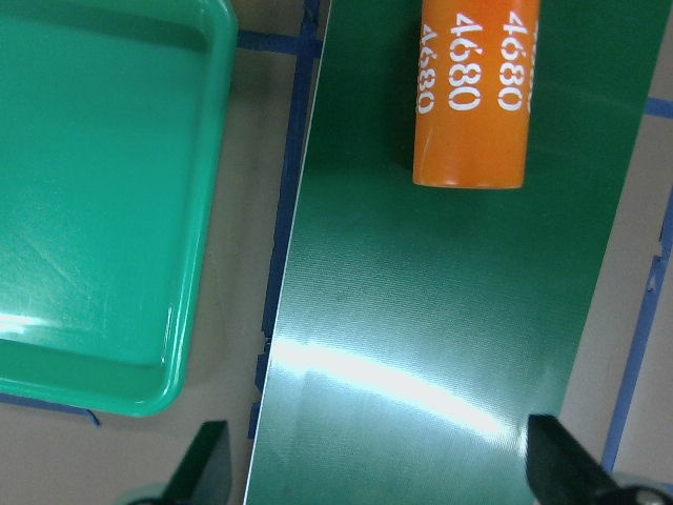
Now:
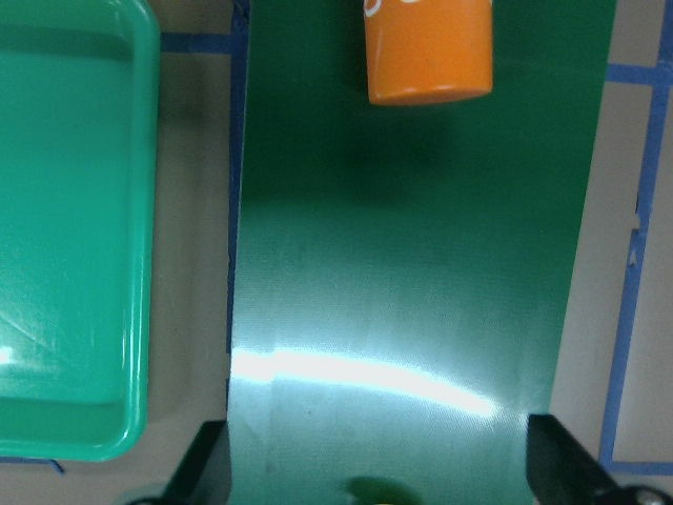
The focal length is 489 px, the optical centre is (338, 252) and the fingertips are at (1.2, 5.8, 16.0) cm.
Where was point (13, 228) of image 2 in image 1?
[81, 194]
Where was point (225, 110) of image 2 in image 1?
[286, 104]
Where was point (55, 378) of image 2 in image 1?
[102, 335]
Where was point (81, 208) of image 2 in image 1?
[146, 182]
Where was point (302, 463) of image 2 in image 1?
[323, 458]
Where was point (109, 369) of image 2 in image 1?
[154, 334]
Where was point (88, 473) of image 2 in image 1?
[122, 428]
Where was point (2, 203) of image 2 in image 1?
[75, 170]
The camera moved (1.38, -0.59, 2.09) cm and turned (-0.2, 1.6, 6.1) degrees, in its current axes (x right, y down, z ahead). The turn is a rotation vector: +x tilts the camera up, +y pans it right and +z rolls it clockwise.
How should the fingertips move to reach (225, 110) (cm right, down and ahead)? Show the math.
Match in image 1: (286, 104)
Lens distortion: small
Without the rotation = (286, 104) rotated by (0.2, -1.6, -6.1) degrees = (256, 109)
Shift in x = 256 - 225 = 31 px
Pixels from centre = 256 - 338 = -82 px
Depth = (focal length * move right - pixels from centre * move ahead) / shift = (489 * 1.38 - (-82) * 2.09) / 31 = (674.82 - (-171.38)) / 31 = 846.2 / 31 = 27.3 cm
Right of the camera = (x - centre x) * depth / focal length = (225 - 338) * 27.3 / 489 = -6.3 cm
Down from the camera = (y - centre y) * depth / focal length = (110 - 252) * 27.3 / 489 = -7.9 cm
Offset = (right, down, depth) - fingertips = (-6.3, -7.9, 27.3) - (1.2, 5.8, 16.0) = (-7.5, -13.7, 11.3) cm
Between the fingers? no
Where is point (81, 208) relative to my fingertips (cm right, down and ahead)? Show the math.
Match in image 1: (146, 182)
Lens distortion: small
Without the rotation = (146, 182) rotated by (0.2, -1.6, -6.1) degrees = (123, 201)
Shift in x = 123 - 81 = 42 px
Pixels from centre = 123 - 338 = -215 px
Depth = (focal length * move right - pixels from centre * move ahead) / shift = (489 * 1.38 - (-215) * 2.09) / 42 = (674.82 - (-449.35)) / 42 = 1124.17 / 42 = 26.8 cm
Right of the camera = (x - centre x) * depth / focal length = (81 - 338) * 26.8 / 489 = -14.1 cm
Down from the camera = (y - centre y) * depth / focal length = (208 - 252) * 26.8 / 489 = -2.4 cm
Offset = (right, down, depth) - fingertips = (-14.1, -2.4, 26.8) - (1.2, 5.8, 16.0) = (-15.3, -8.2, 10.8) cm
Between the fingers? no
